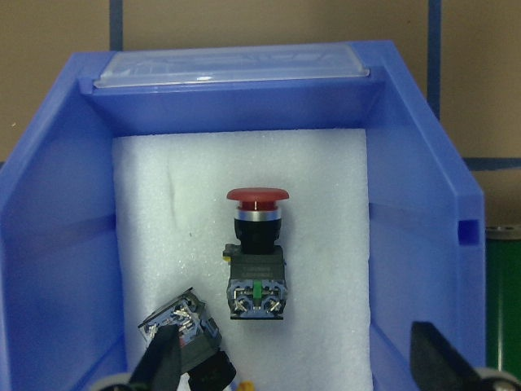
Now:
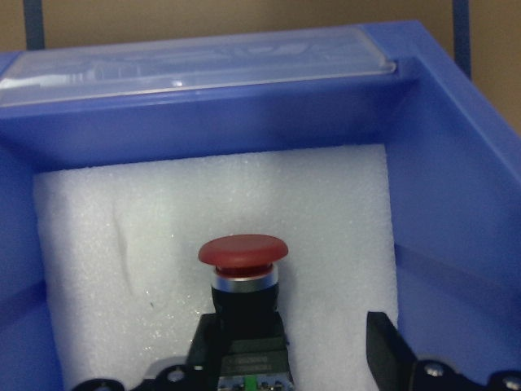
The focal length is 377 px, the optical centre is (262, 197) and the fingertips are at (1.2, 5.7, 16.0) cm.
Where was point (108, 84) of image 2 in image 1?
[174, 76]
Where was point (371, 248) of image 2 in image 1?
[351, 205]
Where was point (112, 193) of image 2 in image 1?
[168, 154]
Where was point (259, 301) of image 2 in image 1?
[266, 229]
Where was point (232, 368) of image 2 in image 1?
[245, 274]
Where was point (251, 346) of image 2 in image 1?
[259, 259]
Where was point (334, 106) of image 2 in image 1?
[327, 98]
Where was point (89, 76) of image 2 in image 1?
[162, 70]
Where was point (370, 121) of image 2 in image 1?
[354, 112]
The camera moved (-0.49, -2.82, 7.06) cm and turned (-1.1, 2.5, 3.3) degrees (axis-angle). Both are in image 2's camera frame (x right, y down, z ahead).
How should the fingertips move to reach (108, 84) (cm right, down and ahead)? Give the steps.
Same point in image 1: (174, 76)
Lens distortion: small
Without the rotation = (174, 76) rotated by (1.1, -2.5, -3.3) degrees = (149, 72)
Disparity in x = 149 - 108 = 41 px
Pixels from centre = 149 - 262 = -113 px
Depth = (focal length * move right - pixels from centre * move ahead) / disparity = (377 * (-0.49) - (-113) * 7.06) / 41 = (-184.73 - (-797.78)) / 41 = 613.05 / 41 = 15.0 cm
Right of the camera = (x - centre x) * depth / focal length = (108 - 262) * 15.0 / 377 = -6.1 cm
Down from the camera = (y - centre y) * depth / focal length = (84 - 197) * 15.0 / 377 = -4.5 cm
From the fingertips = (right, down, depth) - fingertips = (-6.1, -4.5, 15.0) - (1.2, 5.7, 16.0) = (-7.3, -10.2, -1.0) cm
Is that point where the fingertips would close? no
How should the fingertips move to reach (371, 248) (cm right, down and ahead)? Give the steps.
Same point in image 1: (351, 205)
Lens distortion: small
Without the rotation = (351, 205) rotated by (1.1, -2.5, -3.3) degrees = (334, 193)
Disparity in y = 193 - 248 = -55 px
Pixels from centre = 193 - 197 = -4 px
Depth = (focal length * move down - pixels from centre * move ahead) / disparity = (377 * (-2.82) - (-4) * 7.06) / (-55) = (-1063.14 - (-28.24)) / (-55) = -1034.9 / (-55) = 18.8 cm
Right of the camera = (x - centre x) * depth / focal length = (371 - 262) * 18.8 / 377 = 5.4 cm
Down from the camera = (y - centre y) * depth / focal length = (248 - 197) * 18.8 / 377 = 2.5 cm
From the fingertips = (right, down, depth) - fingertips = (5.4, 2.5, 18.8) - (1.2, 5.7, 16.0) = (4.2, -3.2, 2.8) cm
Is that point where the fingertips would close? no
